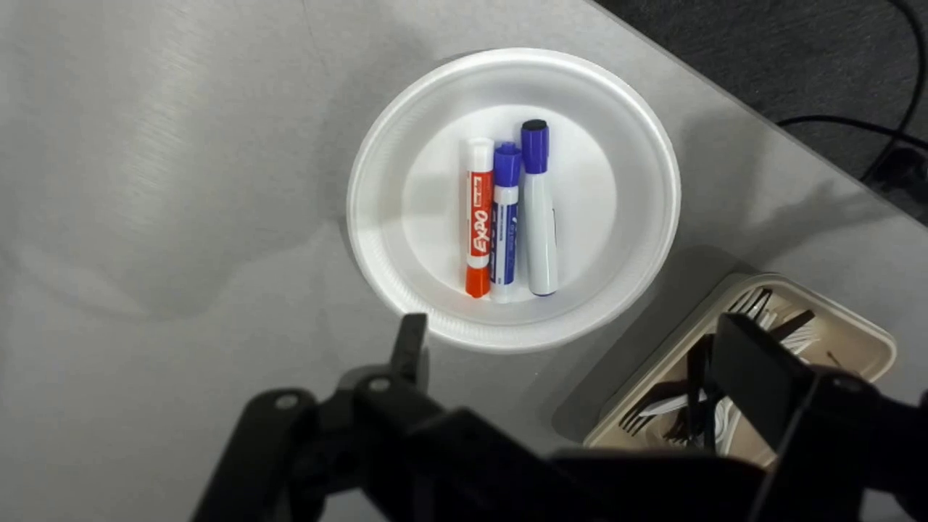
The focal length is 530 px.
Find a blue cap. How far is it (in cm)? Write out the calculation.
Position in the image: (536, 125)
Opposite edges: (535, 119), (535, 173)
Apparent size = 173 − 119 = 54 px
Physical size ≈ 3.4 cm
Distance from the camera = focal length × physical size / apparent size = 530 × 3.4 / 54 = 33.4 cm
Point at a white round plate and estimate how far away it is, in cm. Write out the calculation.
Position in the image: (501, 88)
Opposite edges: (347, 200), (679, 200)
Apparent size = 679 − 347 = 332 px
Physical size ≈ 22.0 cm
Distance from the camera = focal length × physical size / apparent size = 530 × 22.0 / 332 = 35.1 cm
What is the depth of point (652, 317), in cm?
43.4
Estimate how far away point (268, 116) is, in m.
0.35
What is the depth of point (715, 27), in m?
1.07
